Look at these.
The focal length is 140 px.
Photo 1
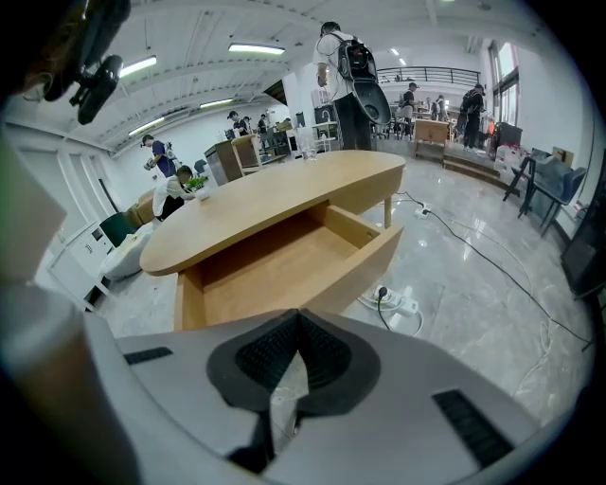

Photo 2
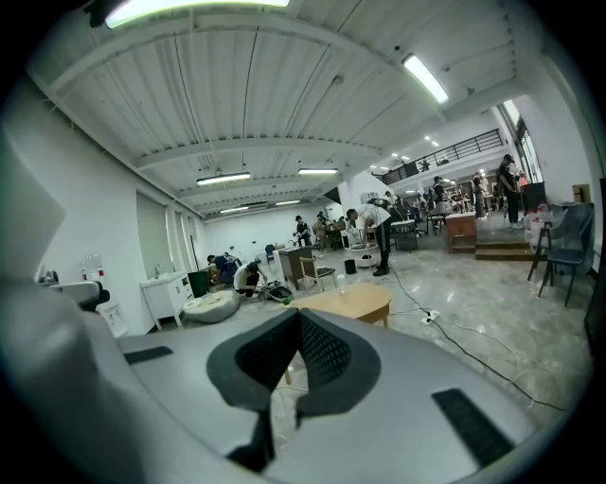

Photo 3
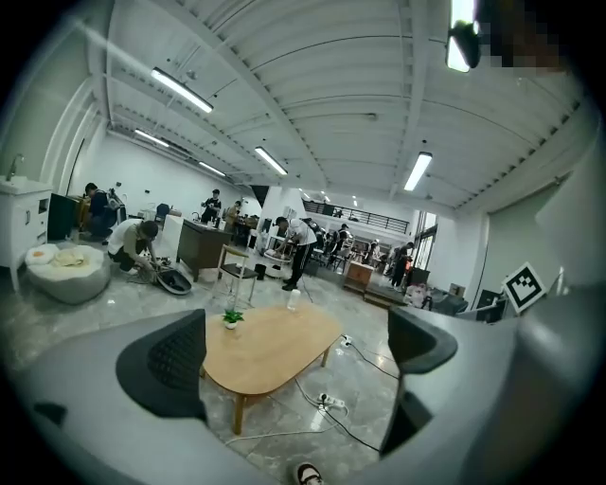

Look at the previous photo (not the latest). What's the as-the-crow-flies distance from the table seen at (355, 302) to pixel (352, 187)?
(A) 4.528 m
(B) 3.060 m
(A)
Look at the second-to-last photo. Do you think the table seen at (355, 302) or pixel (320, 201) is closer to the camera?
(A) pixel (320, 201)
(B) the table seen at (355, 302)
(B)
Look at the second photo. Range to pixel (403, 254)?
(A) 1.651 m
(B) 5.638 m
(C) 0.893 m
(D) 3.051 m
(D)
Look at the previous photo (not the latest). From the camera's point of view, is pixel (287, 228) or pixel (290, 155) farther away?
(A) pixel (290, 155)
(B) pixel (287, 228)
(B)
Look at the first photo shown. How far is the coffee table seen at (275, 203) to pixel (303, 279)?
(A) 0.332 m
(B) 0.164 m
(B)
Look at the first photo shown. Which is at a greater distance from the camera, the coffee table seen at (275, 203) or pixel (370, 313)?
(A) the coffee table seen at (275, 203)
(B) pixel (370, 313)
(B)
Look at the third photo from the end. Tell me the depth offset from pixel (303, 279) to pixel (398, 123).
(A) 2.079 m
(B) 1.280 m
(A)
